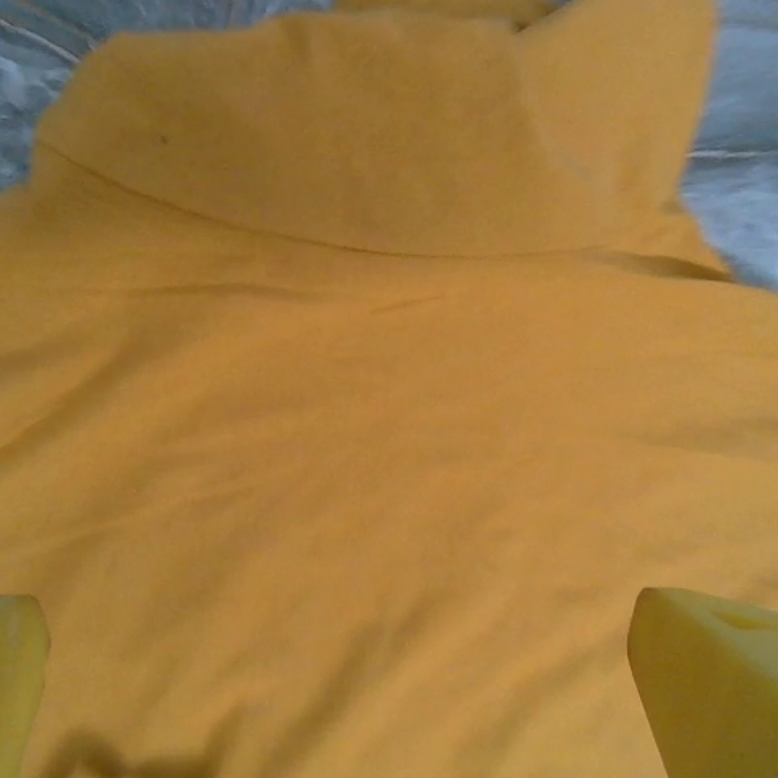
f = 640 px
Tell the distance of the fingers tips to the cloth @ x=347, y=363. Give it in inches. Format: JSON

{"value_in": 3.8}

